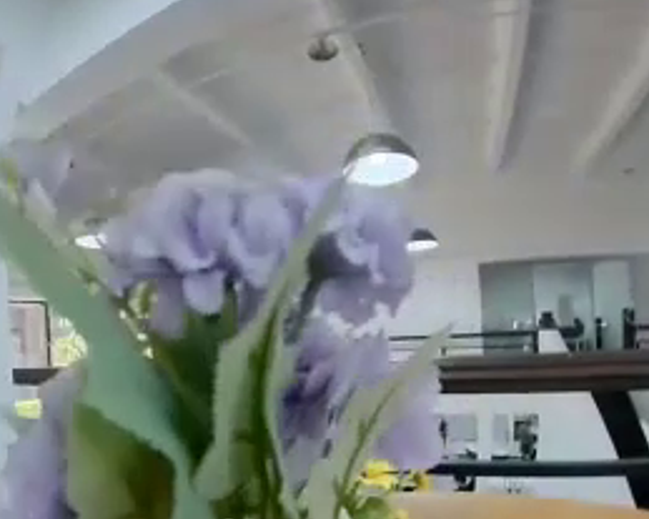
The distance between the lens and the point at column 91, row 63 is 1.23 m.
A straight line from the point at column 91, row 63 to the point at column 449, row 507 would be 1.72 m long.
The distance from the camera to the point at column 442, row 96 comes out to 4.20 m.
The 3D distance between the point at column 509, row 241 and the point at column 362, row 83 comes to 3.42 m.
